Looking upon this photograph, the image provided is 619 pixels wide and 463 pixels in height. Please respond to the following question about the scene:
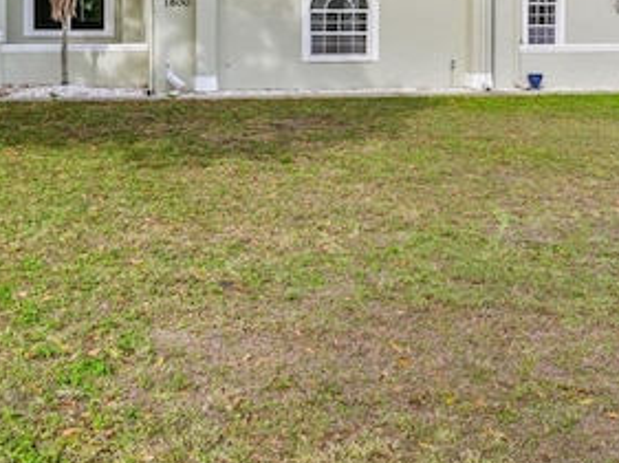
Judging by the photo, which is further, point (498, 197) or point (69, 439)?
point (498, 197)

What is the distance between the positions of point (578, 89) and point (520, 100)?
12.2 feet

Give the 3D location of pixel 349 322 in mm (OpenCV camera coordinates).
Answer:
(193, 457, 4929)

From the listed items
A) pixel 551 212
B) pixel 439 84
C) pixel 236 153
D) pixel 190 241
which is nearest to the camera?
pixel 190 241

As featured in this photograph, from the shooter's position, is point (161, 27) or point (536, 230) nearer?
point (536, 230)

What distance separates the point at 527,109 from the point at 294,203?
29.0 ft

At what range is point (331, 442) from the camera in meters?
3.62

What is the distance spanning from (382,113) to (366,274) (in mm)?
8968

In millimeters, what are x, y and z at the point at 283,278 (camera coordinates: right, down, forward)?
(-162, 274, 5680)

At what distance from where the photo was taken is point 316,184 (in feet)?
28.4

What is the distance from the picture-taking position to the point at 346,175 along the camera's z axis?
913 cm

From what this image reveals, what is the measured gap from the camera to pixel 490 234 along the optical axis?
6.88 meters

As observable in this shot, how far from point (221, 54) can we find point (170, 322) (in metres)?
13.8

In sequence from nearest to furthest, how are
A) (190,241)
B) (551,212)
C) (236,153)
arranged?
(190,241) → (551,212) → (236,153)

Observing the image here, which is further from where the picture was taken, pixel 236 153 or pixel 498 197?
pixel 236 153

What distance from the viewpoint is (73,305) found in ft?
16.5

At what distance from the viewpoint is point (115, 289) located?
5.33m

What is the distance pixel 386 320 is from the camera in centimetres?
498

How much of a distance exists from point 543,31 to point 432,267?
20.7 metres

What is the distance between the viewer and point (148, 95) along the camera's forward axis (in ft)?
56.2

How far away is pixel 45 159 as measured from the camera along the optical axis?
966 centimetres

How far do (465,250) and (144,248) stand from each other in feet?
6.95

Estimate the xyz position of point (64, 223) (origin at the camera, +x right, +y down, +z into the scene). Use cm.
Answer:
(-178, -6, 685)
